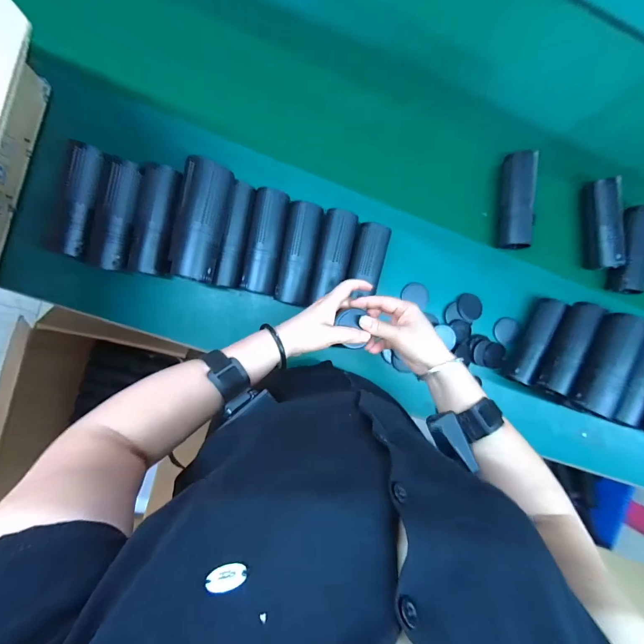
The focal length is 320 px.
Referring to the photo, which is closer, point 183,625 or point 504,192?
point 183,625

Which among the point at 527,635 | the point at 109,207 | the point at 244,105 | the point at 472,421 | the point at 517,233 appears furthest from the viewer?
the point at 244,105

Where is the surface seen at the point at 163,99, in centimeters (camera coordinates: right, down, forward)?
(-29.4, -41.2, 63.1)

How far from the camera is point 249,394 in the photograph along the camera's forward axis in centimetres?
36.3

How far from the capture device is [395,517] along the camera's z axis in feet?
0.572

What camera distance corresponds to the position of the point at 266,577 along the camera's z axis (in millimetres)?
140

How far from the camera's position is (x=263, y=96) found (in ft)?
2.079

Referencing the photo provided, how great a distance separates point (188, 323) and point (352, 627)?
0.524 meters

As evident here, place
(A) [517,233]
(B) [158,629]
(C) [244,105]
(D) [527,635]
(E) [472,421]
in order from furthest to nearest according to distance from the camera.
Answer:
(C) [244,105] → (A) [517,233] → (E) [472,421] → (D) [527,635] → (B) [158,629]

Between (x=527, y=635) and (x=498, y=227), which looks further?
(x=498, y=227)

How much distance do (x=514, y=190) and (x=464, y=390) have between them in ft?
1.359

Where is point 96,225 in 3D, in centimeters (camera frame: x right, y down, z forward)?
(-33.6, -14.3, 50.3)

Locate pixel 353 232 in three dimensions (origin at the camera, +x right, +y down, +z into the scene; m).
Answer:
(0.053, -0.146, 0.534)

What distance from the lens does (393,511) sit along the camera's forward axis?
0.177 m

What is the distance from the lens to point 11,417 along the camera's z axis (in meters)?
0.840

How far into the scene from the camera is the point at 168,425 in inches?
11.96

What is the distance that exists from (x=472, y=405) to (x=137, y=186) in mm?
559

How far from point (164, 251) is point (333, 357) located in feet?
1.103

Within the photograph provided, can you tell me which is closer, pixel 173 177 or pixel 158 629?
pixel 158 629

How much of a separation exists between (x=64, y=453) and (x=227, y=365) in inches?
5.74

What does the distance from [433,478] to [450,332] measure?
40.2cm

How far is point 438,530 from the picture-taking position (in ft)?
0.585

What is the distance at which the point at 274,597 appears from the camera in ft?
0.445
